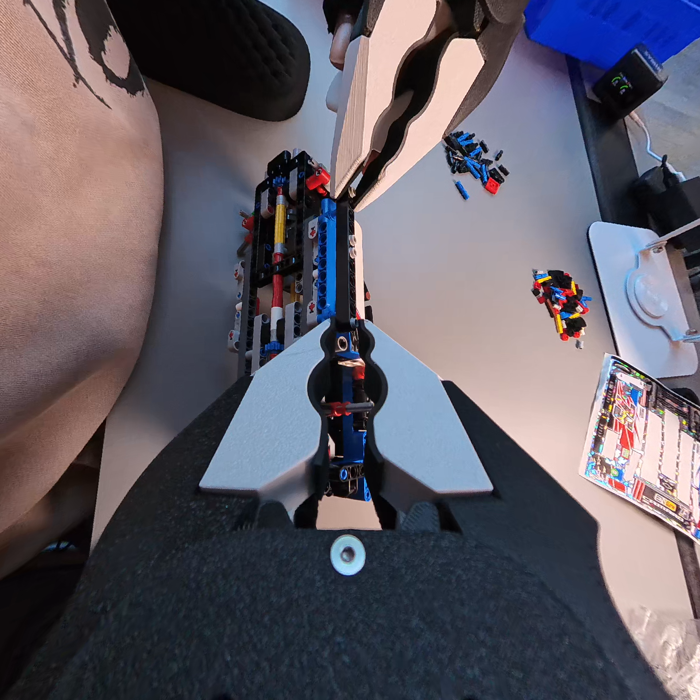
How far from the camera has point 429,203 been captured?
1.102 ft

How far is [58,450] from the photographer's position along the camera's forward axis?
18.3cm

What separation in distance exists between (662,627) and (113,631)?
519 millimetres

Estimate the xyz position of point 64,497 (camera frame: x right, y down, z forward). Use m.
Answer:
(-0.207, 0.107, 0.213)

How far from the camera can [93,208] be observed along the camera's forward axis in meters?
0.177

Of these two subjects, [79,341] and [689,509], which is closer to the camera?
[79,341]

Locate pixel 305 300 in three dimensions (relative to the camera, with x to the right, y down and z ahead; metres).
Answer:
(-0.025, -0.028, 0.166)

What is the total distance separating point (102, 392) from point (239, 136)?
25.4 centimetres

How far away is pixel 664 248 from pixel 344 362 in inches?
23.71

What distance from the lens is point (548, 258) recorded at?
1.240ft

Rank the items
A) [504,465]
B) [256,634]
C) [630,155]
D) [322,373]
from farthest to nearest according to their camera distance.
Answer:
[630,155], [322,373], [504,465], [256,634]

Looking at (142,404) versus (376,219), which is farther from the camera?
(376,219)

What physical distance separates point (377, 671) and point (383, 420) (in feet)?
0.157

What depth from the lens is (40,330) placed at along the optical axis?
0.488 ft

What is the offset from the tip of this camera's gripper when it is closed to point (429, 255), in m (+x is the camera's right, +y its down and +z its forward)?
(0.087, -0.090, 0.169)

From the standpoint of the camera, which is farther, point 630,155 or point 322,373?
point 630,155

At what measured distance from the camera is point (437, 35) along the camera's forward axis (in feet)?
0.512

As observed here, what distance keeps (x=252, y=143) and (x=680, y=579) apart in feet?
2.179

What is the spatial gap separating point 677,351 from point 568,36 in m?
0.511

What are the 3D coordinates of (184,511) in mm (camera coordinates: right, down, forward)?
(-33, 33, 59)

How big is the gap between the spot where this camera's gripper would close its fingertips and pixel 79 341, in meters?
0.155

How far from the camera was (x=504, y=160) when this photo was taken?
390mm

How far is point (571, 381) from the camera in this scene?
347mm

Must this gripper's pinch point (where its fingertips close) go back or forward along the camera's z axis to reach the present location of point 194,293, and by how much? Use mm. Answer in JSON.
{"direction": "forward", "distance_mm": 88}

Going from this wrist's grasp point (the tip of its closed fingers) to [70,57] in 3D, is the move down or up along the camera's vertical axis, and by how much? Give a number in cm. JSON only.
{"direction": "up", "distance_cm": 14.4}

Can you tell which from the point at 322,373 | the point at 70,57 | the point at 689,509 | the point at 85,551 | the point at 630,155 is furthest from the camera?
the point at 630,155

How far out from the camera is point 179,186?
254 mm
